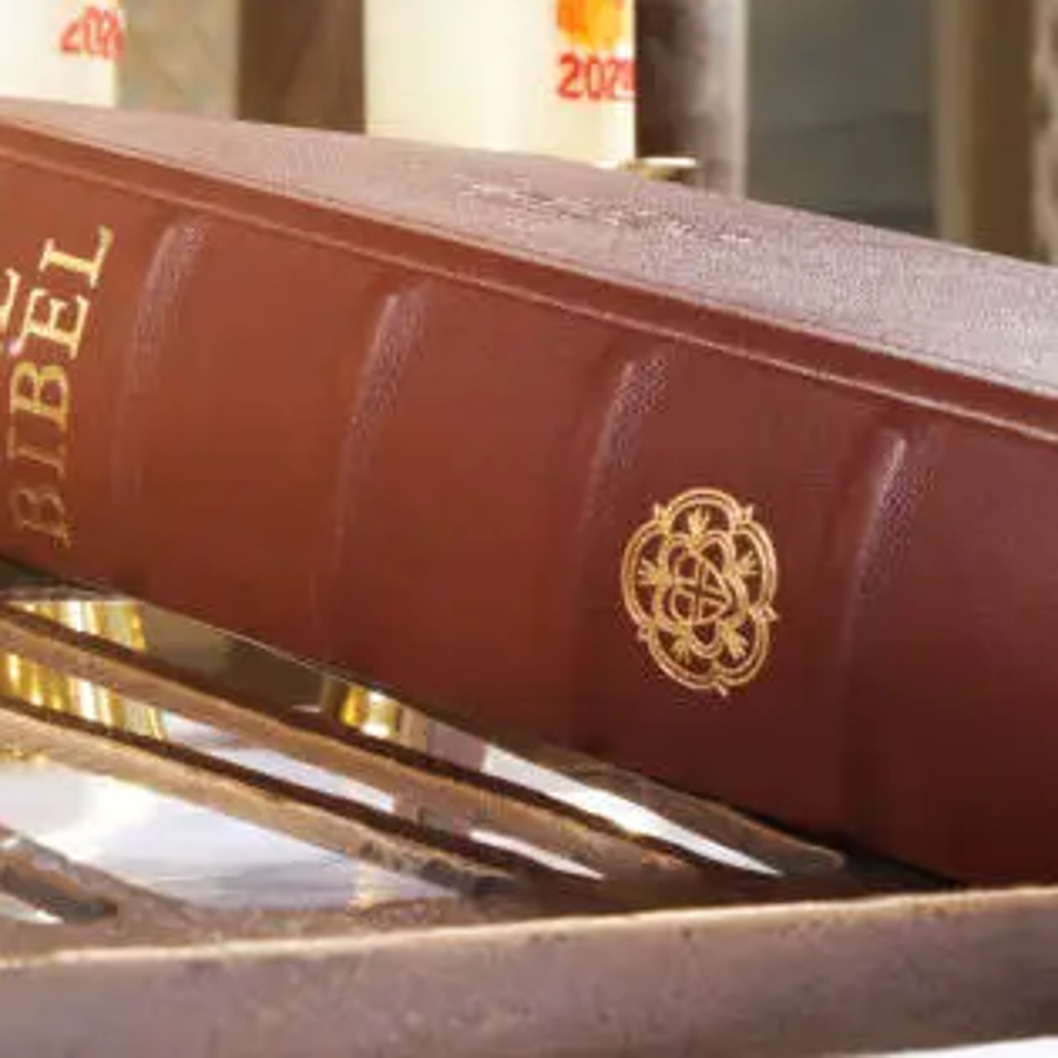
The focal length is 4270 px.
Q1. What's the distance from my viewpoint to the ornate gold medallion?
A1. About 77.9 cm.

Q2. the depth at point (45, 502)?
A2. It's roughly 87.4 cm from the lens.

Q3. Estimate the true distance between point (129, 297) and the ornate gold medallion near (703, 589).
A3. ~13.9 cm

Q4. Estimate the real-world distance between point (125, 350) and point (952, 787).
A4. Roughly 19.4 cm in a straight line.

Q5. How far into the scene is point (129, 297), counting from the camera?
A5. It's 85.5 cm away.

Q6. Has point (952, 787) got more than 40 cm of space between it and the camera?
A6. yes

